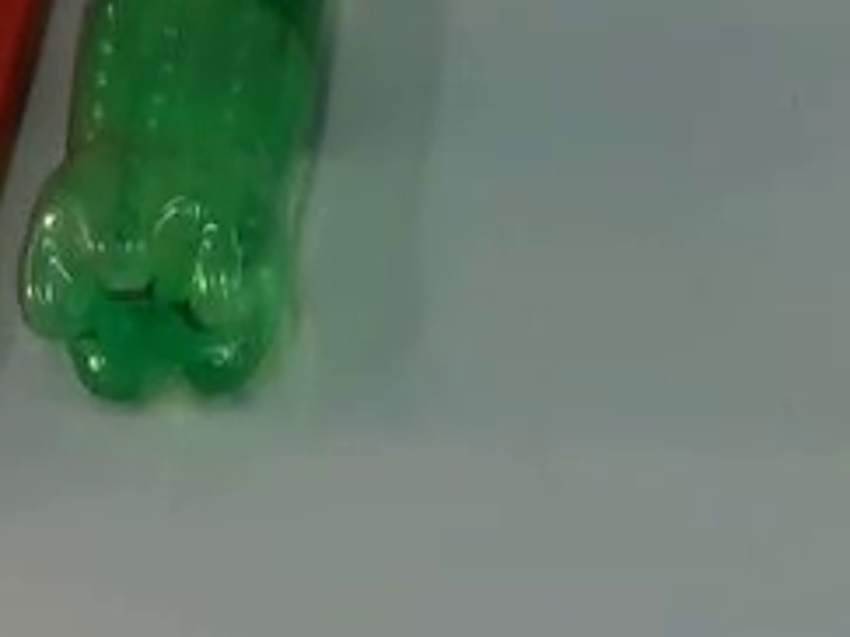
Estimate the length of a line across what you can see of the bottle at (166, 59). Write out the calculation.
True span ≈ 5.9 cm
Edge pixels: (82, 48), (321, 80)
Span in pixels = √((321 - 82)² + (80 - 48)²) = 241 px
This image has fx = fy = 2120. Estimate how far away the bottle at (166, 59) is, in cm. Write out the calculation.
Distance from the camera = focal length · true span / span in pixels = 2120 · 5.9 / 241 = 51.9 cm
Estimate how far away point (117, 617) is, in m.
0.474
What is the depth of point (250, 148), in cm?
51.5
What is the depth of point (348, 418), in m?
0.511
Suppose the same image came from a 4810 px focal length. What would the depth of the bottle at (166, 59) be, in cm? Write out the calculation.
Distance from the camera = focal length · true span / span in pixels = 4810 · 5.9 / 241 = 117.8 cm
